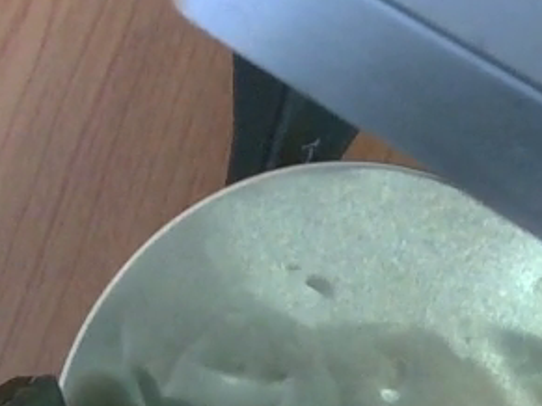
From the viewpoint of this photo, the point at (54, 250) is 18.1 centimetres away.
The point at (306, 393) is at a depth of 9.9 centimetres.
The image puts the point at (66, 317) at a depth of 17.8 centimetres.
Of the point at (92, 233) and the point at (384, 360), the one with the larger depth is the point at (92, 233).
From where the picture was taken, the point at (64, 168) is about 18.4 centimetres away.
